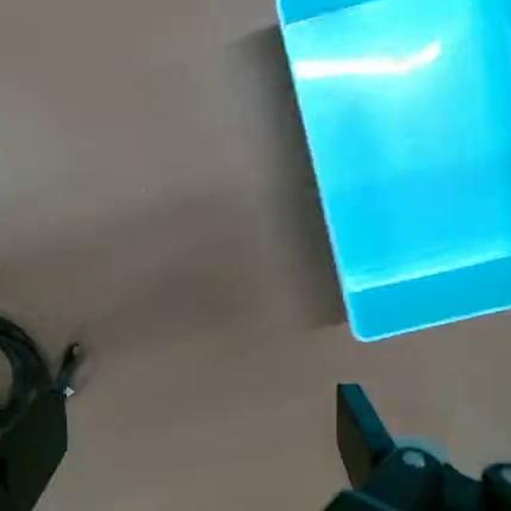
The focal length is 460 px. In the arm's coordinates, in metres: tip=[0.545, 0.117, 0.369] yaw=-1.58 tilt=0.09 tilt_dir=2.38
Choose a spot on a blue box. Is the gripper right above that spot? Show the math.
Blue box: pixel (444, 58)
Where the gripper would land: (244, 216)
Error right in the image ≈ 0.206 m
Error up in the image ≈ 0.161 m
Image right, in the arm's axes = (cos(yaw), sin(yaw)) = (cos(-1.58), sin(-1.58)) = (-0.009, -1.000)
Image up, in the arm's axes = (-sin(yaw), cos(yaw)) = (1.000, -0.009)
Move = error right * image right + error up * image up = 0.206 * (-0.009, -1.000) + 0.161 * (1.000, -0.009) = (0.159, -0.207) m
New position = tip + move = (0.545, 0.117) + (0.159, -0.207) = (0.704, -0.090) m
Distance to move = sqrt(0.159^2 + (-0.207)^2) = 0.261 m
Lined up (within 0.02 m)? 0.261 >= 0.02, so no
